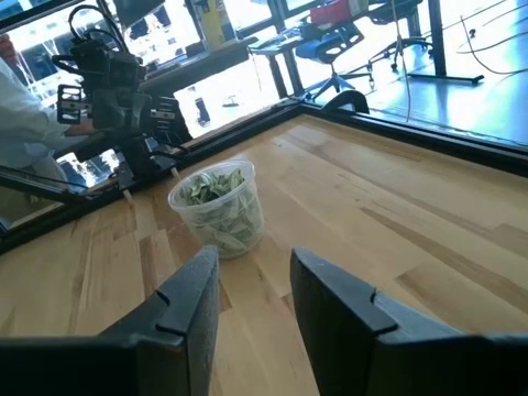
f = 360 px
Please tell me the depth of the round plastic cup as seen from the camera. Give it in cm. Reply in plain English.
The camera's distance to the round plastic cup comes out to 38 centimetres.
aligned with the round plastic cup within 5.1 centimetres? (Y/N)
N
